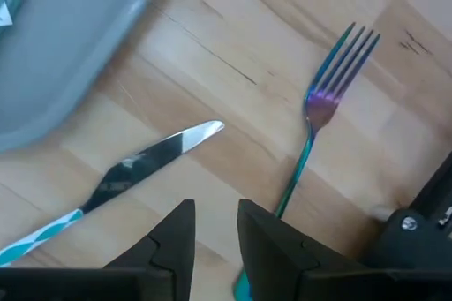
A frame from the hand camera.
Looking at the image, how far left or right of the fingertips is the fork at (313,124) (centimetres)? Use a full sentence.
The horizontal offset in the image from the tool tip to the fork at (313,124) is 7.7 centimetres to the right.
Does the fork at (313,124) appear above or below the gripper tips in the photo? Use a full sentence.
The fork at (313,124) appears above the gripper tips in the photo.
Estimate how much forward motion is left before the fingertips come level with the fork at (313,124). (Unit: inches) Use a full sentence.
The forward distance from the fingertips along the gripper's axis to the fork at (313,124) is 4.1 inches.
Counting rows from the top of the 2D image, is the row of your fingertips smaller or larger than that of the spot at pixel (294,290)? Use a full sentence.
The row number is smaller for the fingertips.
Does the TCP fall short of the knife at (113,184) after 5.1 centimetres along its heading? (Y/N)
Y.
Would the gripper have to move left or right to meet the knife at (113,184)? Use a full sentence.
To reach the knife at (113,184), the hand has to go left.
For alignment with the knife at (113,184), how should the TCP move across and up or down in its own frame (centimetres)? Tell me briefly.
Go 6.2 centimetres to the left and 2.7 centimetres down.
